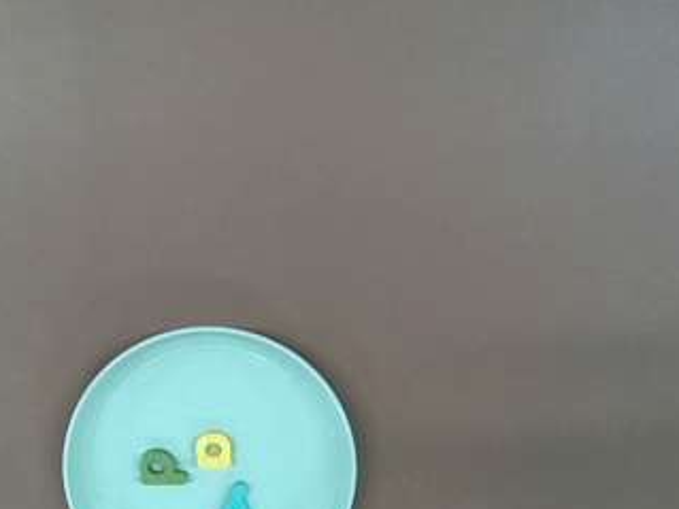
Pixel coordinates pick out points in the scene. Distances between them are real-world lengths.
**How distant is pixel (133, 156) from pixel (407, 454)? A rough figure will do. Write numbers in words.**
Twenty-eight centimetres

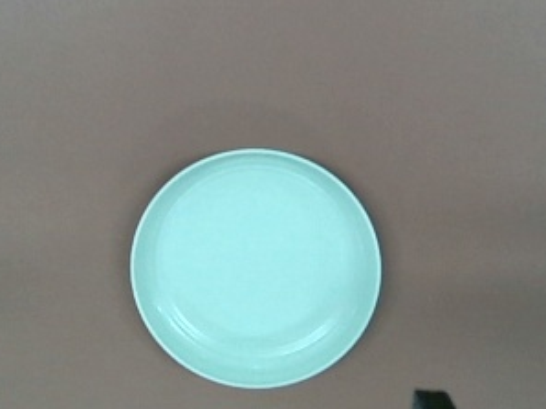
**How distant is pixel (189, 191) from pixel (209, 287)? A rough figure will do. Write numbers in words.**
Eight centimetres

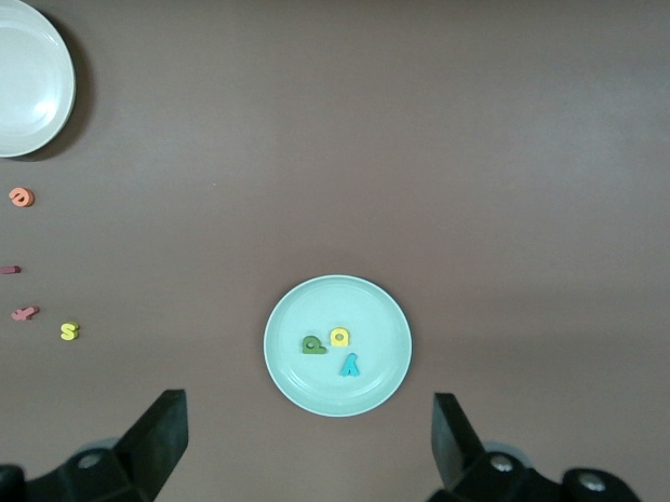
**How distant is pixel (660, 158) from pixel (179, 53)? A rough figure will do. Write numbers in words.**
Sixty-five centimetres

